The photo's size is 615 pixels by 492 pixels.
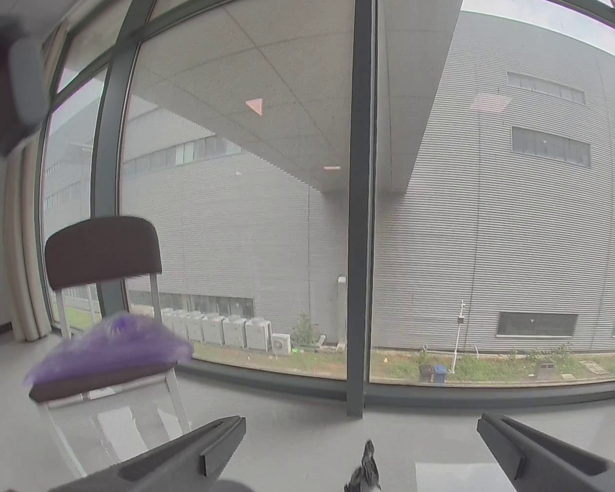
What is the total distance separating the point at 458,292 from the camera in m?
0.837

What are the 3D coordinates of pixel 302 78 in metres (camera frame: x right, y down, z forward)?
(-0.038, -0.607, 0.872)

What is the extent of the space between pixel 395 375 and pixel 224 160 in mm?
1210

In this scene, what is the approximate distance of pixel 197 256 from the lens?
1238 millimetres

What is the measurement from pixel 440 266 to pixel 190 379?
4.284 ft

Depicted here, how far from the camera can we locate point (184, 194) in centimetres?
125.7

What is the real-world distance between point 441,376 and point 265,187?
1.080 m

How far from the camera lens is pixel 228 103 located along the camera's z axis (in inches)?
37.53

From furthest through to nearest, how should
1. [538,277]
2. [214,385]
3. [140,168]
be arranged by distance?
[140,168] > [214,385] > [538,277]

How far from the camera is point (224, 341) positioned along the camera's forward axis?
1.201 m

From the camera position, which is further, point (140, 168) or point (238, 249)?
point (140, 168)

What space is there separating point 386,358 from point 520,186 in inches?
34.03

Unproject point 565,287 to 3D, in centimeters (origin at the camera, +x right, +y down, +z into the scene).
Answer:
(100.0, 12.0, 67.9)

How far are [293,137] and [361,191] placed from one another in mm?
416

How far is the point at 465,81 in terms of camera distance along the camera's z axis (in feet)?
2.636

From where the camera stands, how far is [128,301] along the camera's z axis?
143.7cm

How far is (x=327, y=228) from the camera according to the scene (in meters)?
1.013

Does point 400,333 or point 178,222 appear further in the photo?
point 178,222

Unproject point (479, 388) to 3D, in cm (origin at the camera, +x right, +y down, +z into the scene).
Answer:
(70.9, 57.9, 79.9)

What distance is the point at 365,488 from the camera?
44.7 cm

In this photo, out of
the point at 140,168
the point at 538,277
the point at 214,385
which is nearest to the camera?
the point at 538,277

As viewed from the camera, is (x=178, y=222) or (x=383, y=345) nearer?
(x=383, y=345)

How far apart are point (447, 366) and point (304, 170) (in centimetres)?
98.4
